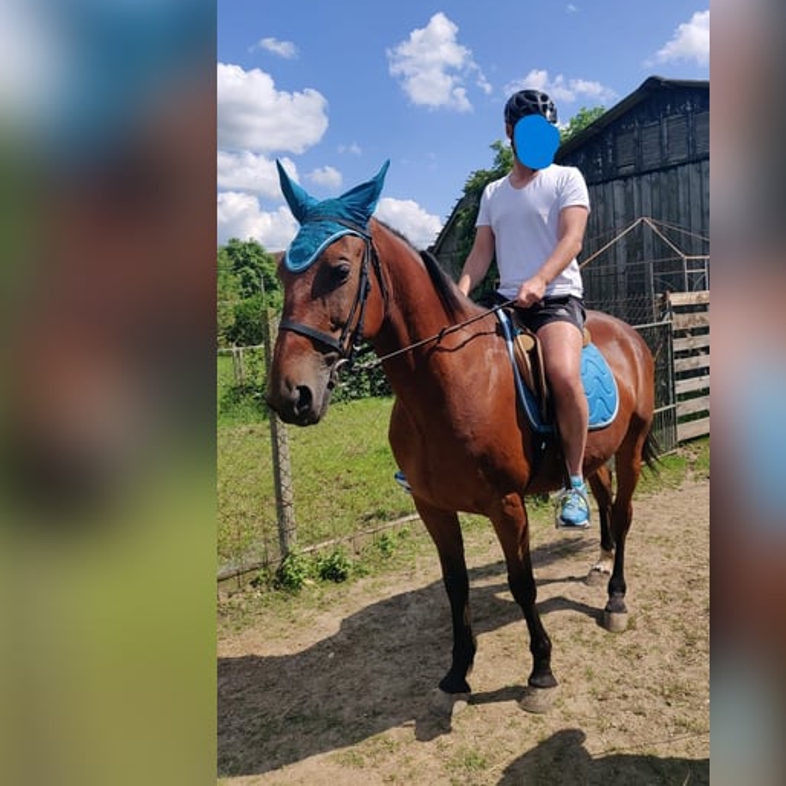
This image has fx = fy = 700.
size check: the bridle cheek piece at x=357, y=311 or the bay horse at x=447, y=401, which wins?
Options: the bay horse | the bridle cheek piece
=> the bay horse
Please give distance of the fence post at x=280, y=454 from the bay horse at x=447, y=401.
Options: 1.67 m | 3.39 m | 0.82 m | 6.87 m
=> 1.67 m
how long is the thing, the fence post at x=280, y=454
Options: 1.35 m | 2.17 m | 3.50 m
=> 1.35 m
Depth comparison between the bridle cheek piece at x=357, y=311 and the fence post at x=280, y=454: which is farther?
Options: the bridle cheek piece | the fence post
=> the fence post
